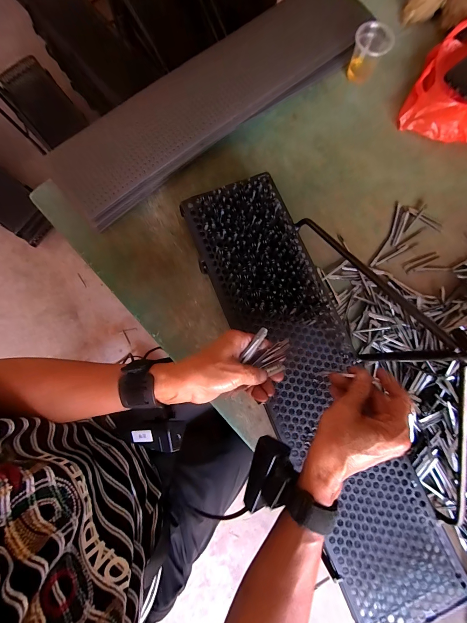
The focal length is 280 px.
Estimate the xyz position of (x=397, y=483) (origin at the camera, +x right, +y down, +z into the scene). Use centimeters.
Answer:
(20.8, 21.8, 35.0)

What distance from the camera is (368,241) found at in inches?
18.69

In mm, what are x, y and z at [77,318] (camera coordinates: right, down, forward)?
(-577, 27, 1020)

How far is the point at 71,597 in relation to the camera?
0.20 m

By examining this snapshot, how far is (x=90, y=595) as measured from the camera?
0.21 m

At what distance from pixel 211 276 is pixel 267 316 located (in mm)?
99

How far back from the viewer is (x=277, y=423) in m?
0.36

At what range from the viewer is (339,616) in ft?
2.62

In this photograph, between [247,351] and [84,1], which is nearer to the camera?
[247,351]

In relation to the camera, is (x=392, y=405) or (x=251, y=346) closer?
(x=392, y=405)

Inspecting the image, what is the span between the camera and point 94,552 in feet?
0.78

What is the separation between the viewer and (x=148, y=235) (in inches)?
18.12

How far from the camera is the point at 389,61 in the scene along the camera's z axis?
0.55m

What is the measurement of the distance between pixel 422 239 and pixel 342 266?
0.496 feet

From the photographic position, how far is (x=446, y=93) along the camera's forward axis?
486mm

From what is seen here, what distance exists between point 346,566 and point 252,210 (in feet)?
1.52

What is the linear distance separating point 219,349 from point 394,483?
0.948 ft

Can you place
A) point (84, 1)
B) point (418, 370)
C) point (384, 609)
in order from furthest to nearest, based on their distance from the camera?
point (84, 1) > point (418, 370) > point (384, 609)

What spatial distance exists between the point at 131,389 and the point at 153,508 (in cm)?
20.5

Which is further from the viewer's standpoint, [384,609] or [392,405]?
[384,609]

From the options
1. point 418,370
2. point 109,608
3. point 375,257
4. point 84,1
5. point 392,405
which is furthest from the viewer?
point 84,1

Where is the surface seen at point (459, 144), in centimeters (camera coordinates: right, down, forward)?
(40.7, -30.0, 49.7)

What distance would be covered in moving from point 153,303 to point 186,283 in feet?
0.20
